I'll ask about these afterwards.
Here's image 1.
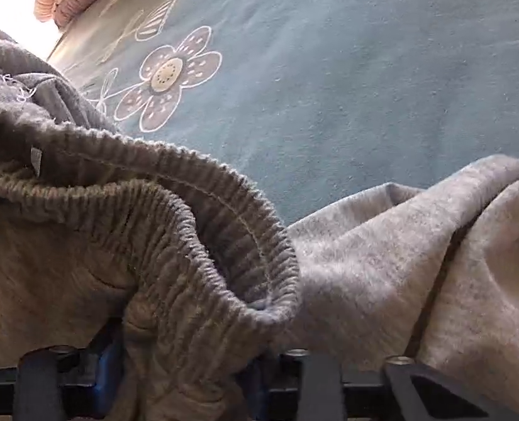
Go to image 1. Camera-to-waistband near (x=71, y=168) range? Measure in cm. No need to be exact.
10 centimetres
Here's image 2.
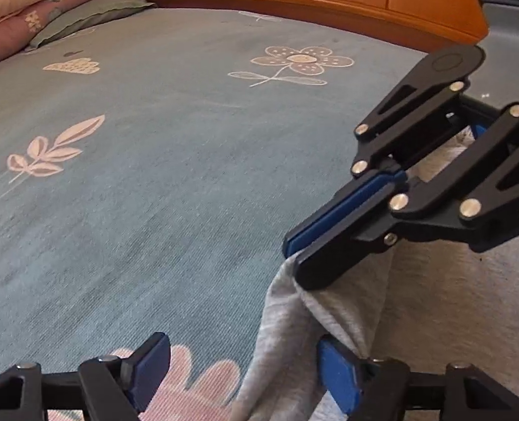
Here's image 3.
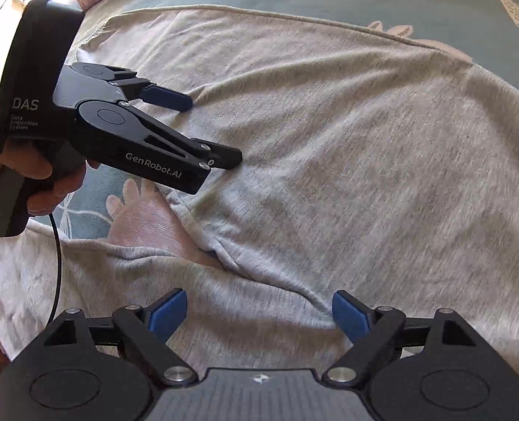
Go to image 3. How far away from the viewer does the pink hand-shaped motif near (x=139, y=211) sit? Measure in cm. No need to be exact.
22 centimetres
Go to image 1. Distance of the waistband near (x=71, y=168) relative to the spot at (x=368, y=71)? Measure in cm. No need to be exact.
27 centimetres
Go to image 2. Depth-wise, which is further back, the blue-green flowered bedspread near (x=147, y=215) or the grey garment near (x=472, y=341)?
the blue-green flowered bedspread
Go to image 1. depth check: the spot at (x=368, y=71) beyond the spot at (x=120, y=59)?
no
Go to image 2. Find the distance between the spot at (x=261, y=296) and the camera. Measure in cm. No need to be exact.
20 centimetres
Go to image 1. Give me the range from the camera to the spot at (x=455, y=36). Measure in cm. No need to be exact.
29 centimetres
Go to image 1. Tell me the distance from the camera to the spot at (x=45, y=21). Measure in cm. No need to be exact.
120 centimetres
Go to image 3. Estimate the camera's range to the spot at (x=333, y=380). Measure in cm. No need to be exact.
5 centimetres
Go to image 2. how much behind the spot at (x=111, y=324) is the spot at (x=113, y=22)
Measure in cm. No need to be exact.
62 centimetres
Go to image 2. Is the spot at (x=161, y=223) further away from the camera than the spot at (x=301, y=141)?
no
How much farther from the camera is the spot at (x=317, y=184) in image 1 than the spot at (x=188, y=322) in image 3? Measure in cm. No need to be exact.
13 centimetres
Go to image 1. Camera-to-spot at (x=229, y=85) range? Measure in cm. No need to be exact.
42 centimetres
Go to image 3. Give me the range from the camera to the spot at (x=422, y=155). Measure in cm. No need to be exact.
16 centimetres
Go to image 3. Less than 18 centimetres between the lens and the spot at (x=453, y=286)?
yes
